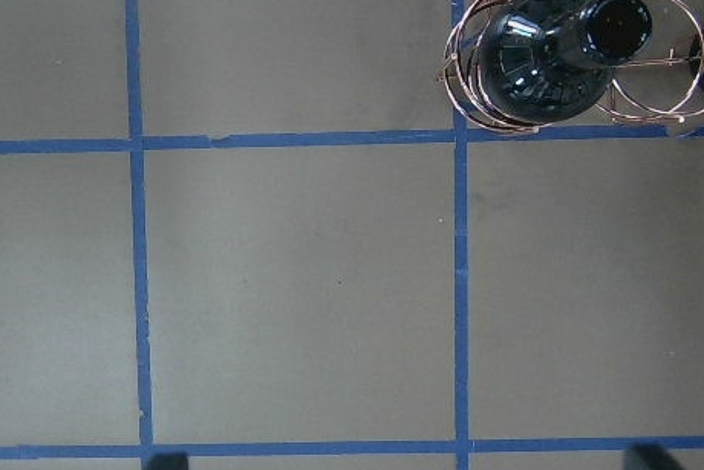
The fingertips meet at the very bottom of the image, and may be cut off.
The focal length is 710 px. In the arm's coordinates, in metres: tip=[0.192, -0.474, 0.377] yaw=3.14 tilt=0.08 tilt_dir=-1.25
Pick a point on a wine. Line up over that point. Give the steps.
Wine: pixel (551, 48)
Spot straight below the gripper: (381, 271)
Offset right in the image: about 0.081 m
Offset up in the image: about 0.128 m
Image right, in the arm's axes = (cos(yaw), sin(yaw)) = (cos(3.14), sin(3.14)) = (-1.000, 0.002)
Image up, in the arm's axes = (-sin(yaw), cos(yaw)) = (-0.002, -1.000)
Move = offset right * image right + offset up * image up = 0.081 * (-1.000, 0.002) + 0.128 * (-0.002, -1.000) = (-0.081, -0.128) m
Target = tip + move = (0.192, -0.474) + (-0.081, -0.128) = (0.111, -0.602) m
Distance to move = sqrt((-0.081)^2 + (-0.128)^2) = 0.151 m
Lined up before the move (within 0.02 m)? 0.151 >= 0.02, so no
